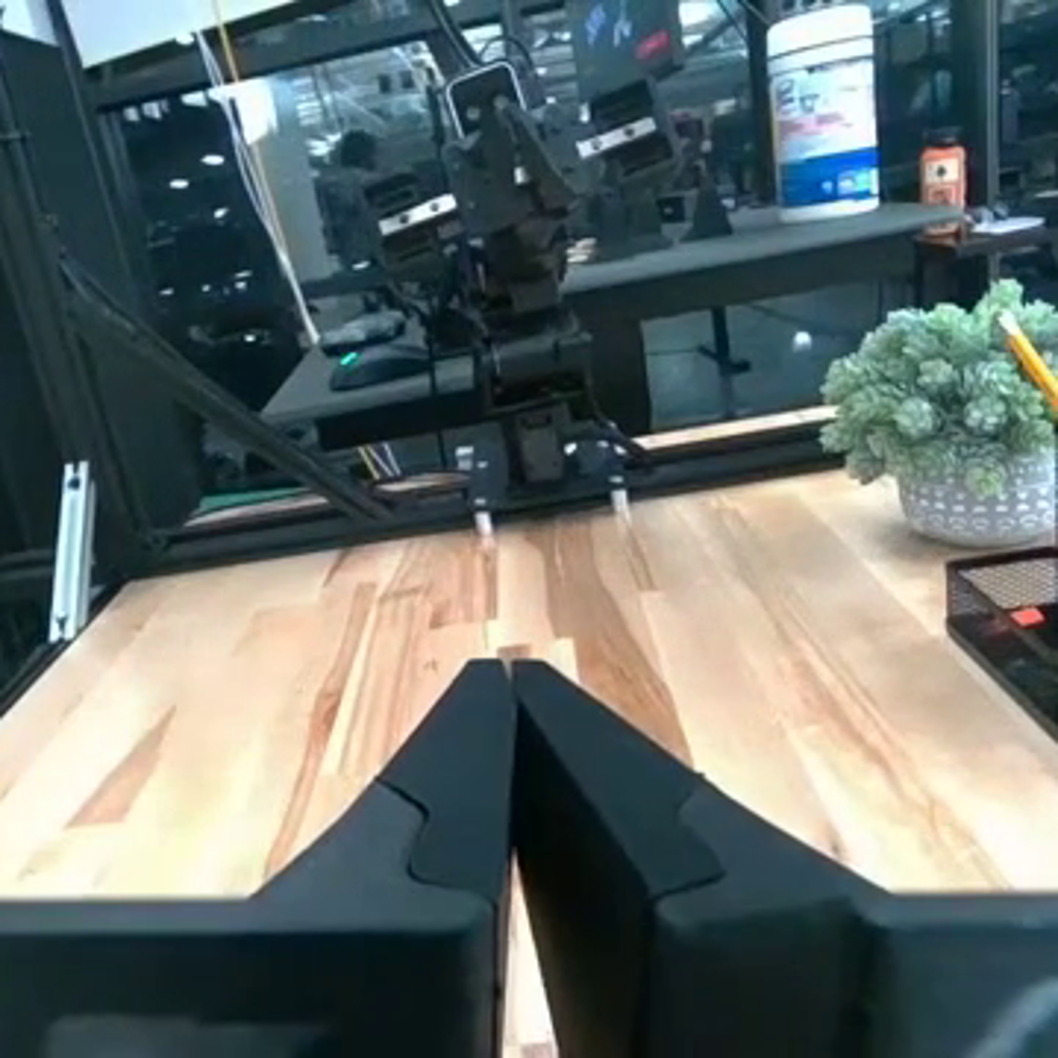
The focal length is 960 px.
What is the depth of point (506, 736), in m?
0.084
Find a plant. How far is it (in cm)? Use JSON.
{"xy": [944, 412], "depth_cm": 50.7}
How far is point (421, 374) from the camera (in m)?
1.087
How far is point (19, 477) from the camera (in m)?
2.721
